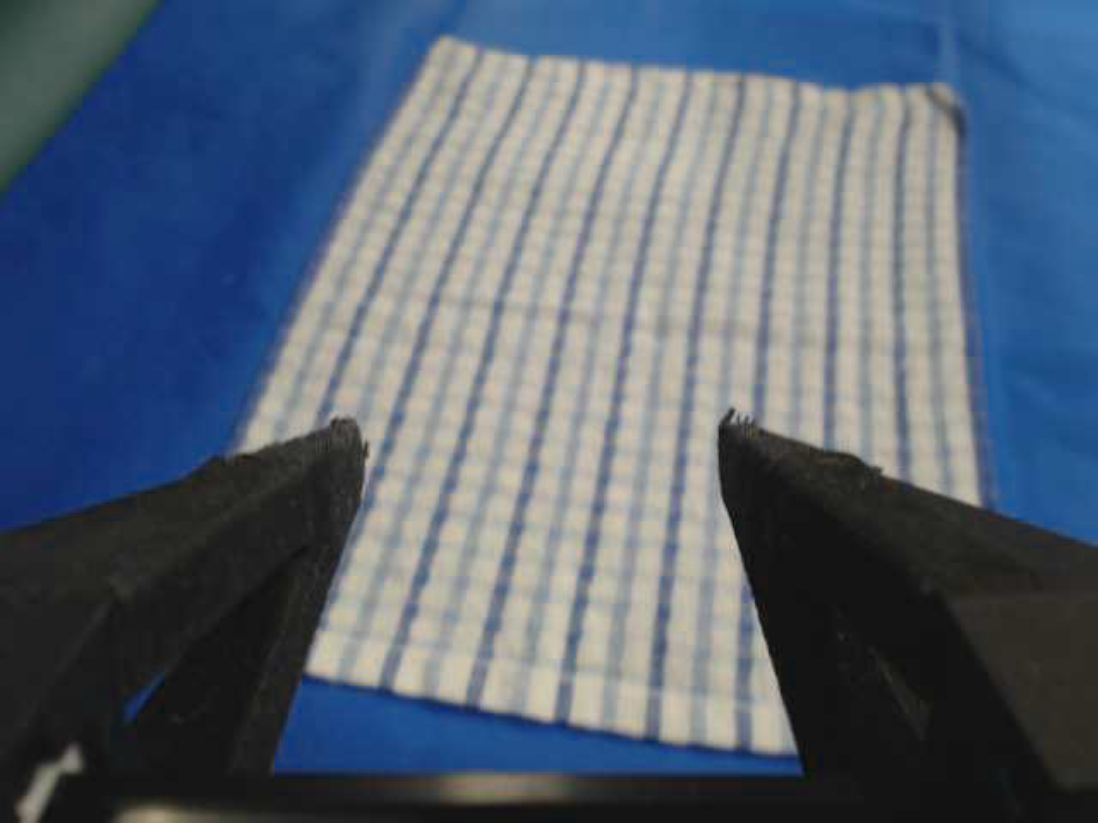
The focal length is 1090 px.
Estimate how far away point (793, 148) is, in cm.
50.6
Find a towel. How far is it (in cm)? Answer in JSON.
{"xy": [580, 256], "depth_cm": 45.1}
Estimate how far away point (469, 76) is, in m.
0.549
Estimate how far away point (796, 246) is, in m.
0.455
